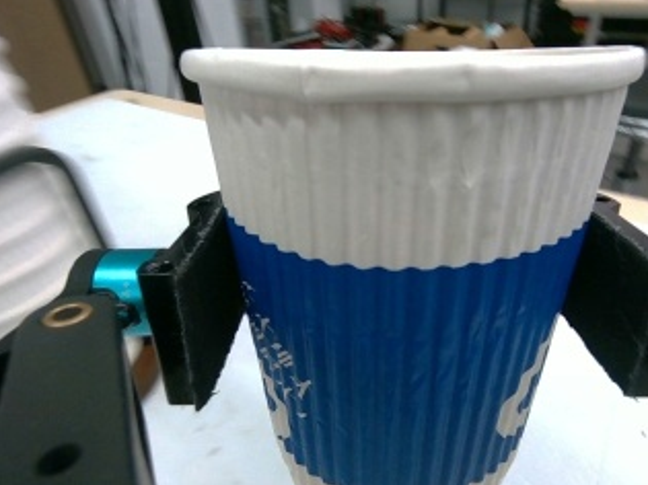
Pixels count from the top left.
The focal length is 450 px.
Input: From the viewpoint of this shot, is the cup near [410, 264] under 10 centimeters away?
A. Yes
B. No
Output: A. Yes
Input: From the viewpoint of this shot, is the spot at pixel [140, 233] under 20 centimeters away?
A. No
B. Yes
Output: A. No
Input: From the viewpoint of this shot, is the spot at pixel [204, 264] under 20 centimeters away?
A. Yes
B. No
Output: A. Yes
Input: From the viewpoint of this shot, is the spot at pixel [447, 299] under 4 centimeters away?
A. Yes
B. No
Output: B. No
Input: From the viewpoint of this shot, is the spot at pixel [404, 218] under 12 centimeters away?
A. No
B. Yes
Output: B. Yes
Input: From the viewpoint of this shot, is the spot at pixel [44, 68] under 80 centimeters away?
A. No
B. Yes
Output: A. No
